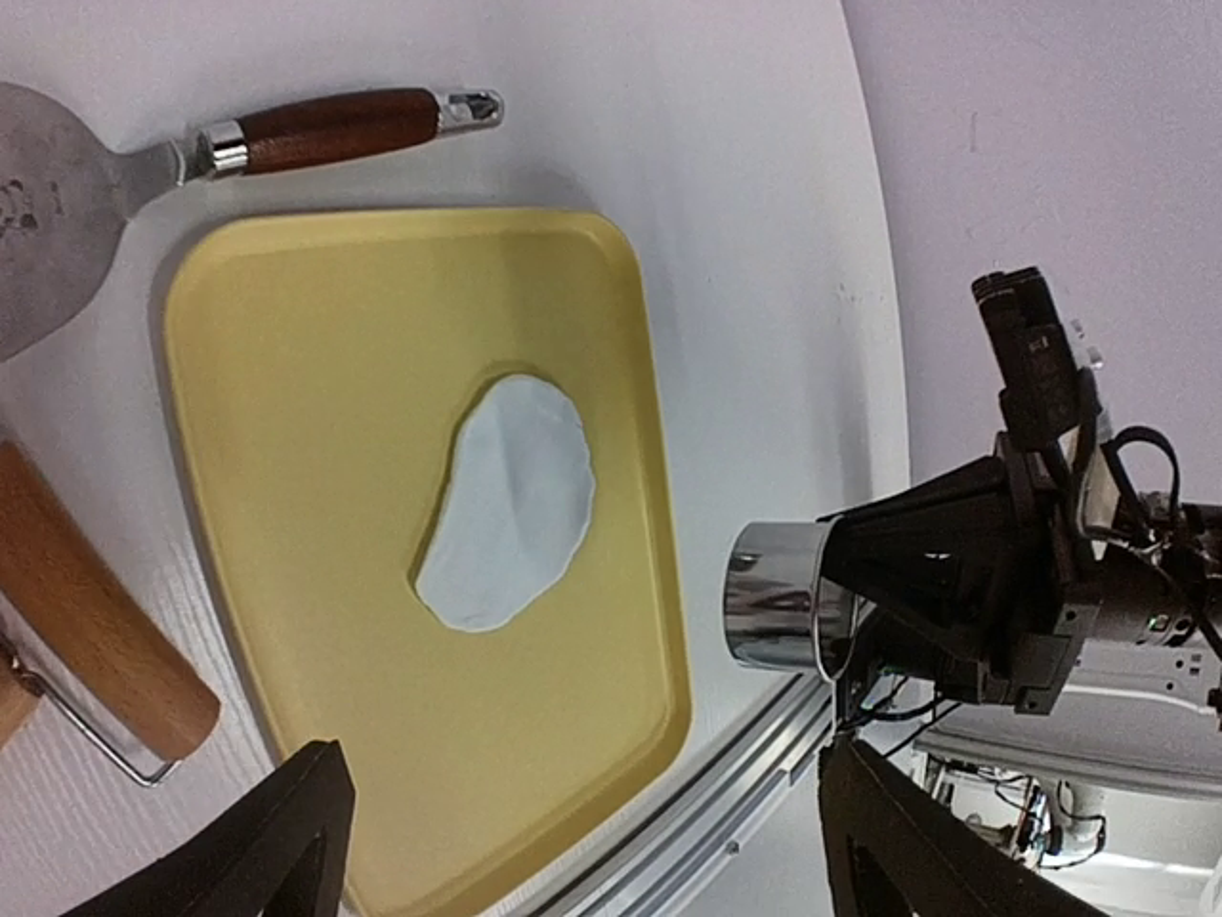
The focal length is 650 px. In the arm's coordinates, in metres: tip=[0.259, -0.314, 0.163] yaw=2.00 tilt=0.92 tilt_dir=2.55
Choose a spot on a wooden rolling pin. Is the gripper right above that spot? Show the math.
Wooden rolling pin: at (58, 581)
Where the gripper would land: (258, 595)
Gap right in the picture ≈ -0.070 m
Gap up in the picture ≈ 0.015 m
Picture right, in the arm's axes = (cos(yaw), sin(yaw)) = (cos(2.00), sin(2.00)) = (-0.416, 0.909)
Picture up, in the arm's axes = (-sin(yaw), cos(yaw)) = (-0.909, -0.416)
Move = gap right × picture right + gap up × picture up = -0.070 × (-0.416, 0.909) + 0.015 × (-0.909, -0.416) = (0.015, -0.070) m
Goal = tip + move = (0.259, -0.314) + (0.015, -0.070) = (0.274, -0.384) m
Length of the move = √(0.015² + (-0.070)²) = 0.072 m
Lined up (within 0.02 m)? 0.072 ≥ 0.02, so no
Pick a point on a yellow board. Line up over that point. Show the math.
Yellow board: at (337, 339)
Where the gripper would land: (258, 595)
Gap right in the picture ≈ 0.031 m
Gap up in the picture ≈ 0.089 m
Picture right, in the arm's axes = (cos(yaw), sin(yaw)) = (cos(2.00), sin(2.00)) = (-0.416, 0.909)
Picture up, in the arm's axes = (-sin(yaw), cos(yaw)) = (-0.909, -0.416)
Move = gap right × picture right + gap up × picture up = 0.031 × (-0.416, 0.909) + 0.089 × (-0.909, -0.416) = (-0.094, -0.009) m
Goal = tip + move = (0.259, -0.314) + (-0.094, -0.009) = (0.165, -0.323) m
Length of the move = √((-0.094)² + (-0.009)²) = 0.094 m
Lined up before the move (within 0.02 m)? 0.094 ≥ 0.02, so no
